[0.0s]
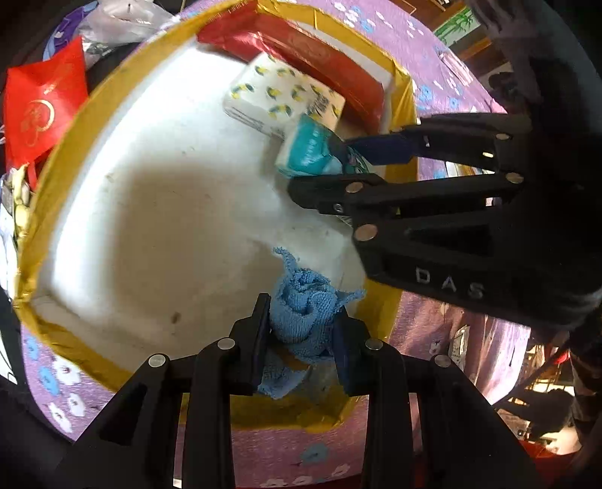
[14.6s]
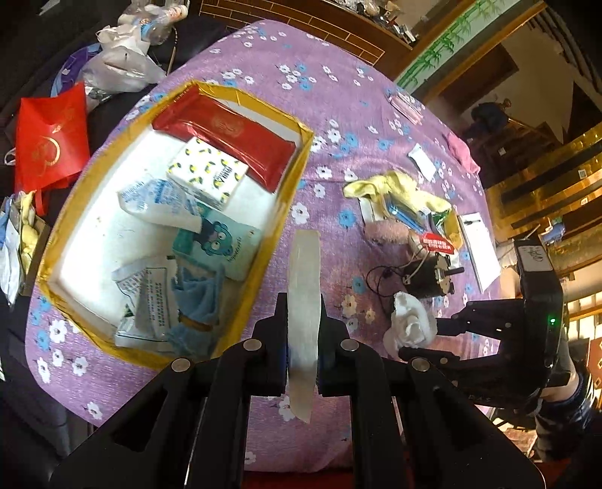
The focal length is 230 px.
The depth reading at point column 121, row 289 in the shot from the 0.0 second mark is 97 mm.
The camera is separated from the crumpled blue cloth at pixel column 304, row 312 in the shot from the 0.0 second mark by 103 mm.
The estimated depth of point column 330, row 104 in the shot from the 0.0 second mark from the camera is 137 mm.
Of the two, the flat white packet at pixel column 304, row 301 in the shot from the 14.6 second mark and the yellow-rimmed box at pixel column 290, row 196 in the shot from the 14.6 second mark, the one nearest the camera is the flat white packet.
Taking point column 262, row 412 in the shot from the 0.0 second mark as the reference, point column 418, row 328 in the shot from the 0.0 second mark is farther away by 90 mm.
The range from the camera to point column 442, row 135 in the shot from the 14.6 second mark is 575 mm.
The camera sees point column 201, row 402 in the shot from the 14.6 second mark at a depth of 62 mm.
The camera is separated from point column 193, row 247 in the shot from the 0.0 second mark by 117 mm.
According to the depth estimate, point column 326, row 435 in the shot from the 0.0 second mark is 132 mm from the camera.
